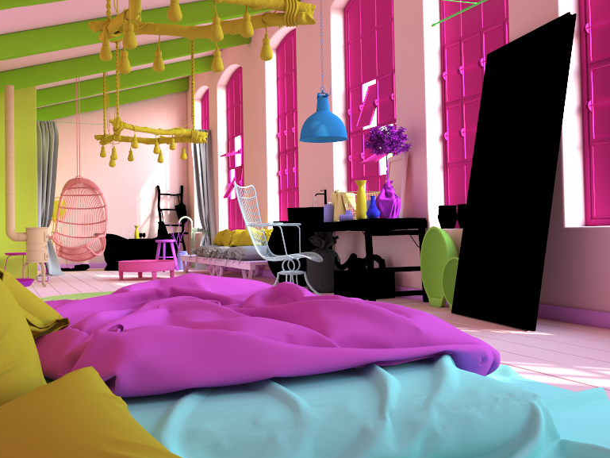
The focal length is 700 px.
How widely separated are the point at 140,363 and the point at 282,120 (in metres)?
9.14

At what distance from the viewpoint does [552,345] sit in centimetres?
430

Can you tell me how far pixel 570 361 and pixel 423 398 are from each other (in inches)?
77.5

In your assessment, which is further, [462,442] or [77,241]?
[77,241]

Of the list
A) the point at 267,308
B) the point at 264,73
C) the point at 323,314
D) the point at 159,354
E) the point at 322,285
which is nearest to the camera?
the point at 159,354

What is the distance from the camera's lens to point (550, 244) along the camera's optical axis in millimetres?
5479

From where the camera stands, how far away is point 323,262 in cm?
805

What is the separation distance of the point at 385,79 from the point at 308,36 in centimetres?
186

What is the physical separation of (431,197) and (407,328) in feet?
15.0

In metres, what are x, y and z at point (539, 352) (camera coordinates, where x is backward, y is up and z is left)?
(-4.06, -0.70, -1.32)

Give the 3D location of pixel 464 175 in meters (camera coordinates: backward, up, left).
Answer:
(-6.77, 0.51, -1.51)

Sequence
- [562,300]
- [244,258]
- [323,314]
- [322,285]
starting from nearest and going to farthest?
1. [323,314]
2. [562,300]
3. [322,285]
4. [244,258]

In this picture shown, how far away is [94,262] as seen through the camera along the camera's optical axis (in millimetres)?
14536

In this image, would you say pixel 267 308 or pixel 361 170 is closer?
pixel 267 308

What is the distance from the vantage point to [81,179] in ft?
35.6

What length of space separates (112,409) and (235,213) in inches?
456

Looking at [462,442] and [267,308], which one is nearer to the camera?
[462,442]

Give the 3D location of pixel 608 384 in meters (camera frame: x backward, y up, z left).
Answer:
(-3.24, -0.69, -1.35)

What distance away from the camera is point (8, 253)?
10.3 metres

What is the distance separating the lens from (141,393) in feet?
6.56

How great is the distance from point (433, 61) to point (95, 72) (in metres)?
5.72

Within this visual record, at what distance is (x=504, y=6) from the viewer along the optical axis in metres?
6.20

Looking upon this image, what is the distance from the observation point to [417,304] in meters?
6.71
